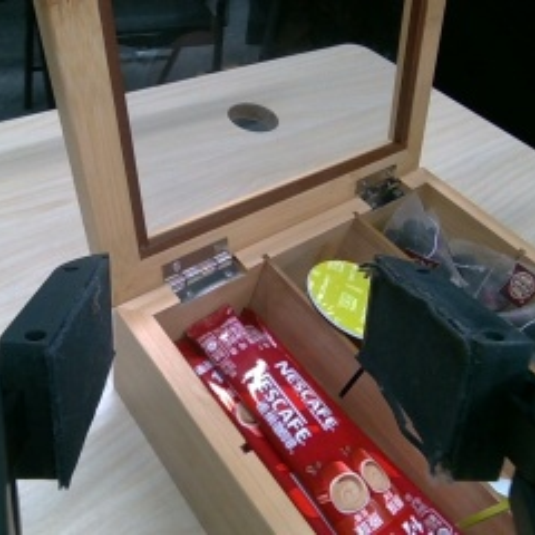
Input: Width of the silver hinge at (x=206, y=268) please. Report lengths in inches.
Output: 0.7 in.
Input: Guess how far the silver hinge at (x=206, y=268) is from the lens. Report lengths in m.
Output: 0.233 m.
